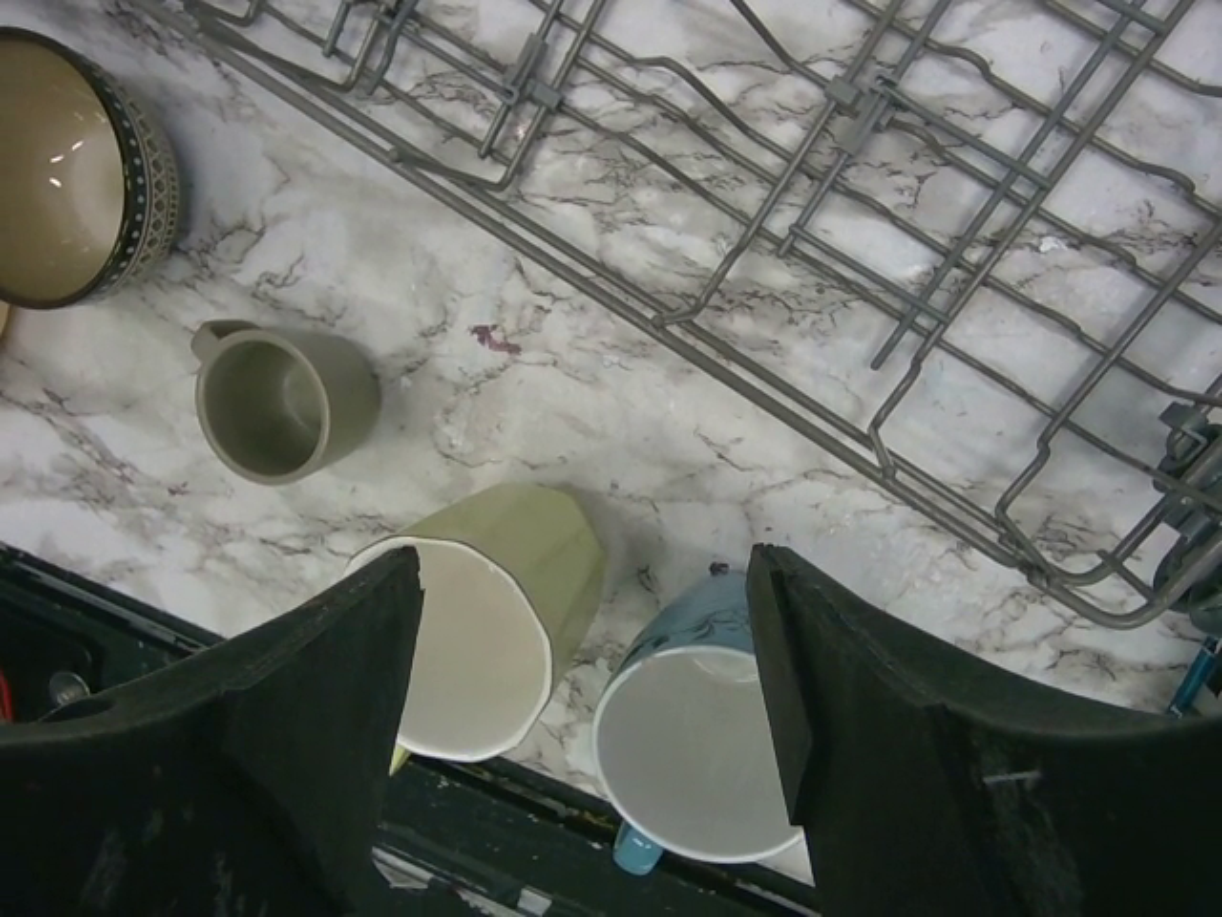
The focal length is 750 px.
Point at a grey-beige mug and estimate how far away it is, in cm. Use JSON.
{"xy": [287, 400], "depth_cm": 36.4}
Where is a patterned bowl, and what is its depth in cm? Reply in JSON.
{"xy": [90, 199], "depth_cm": 37.1}
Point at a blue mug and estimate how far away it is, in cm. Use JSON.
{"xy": [684, 763], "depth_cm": 27.4}
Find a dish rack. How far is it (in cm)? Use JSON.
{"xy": [816, 167], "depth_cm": 29.4}
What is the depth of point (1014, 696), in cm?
7.3
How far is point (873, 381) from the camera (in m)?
0.310
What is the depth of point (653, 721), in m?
0.276
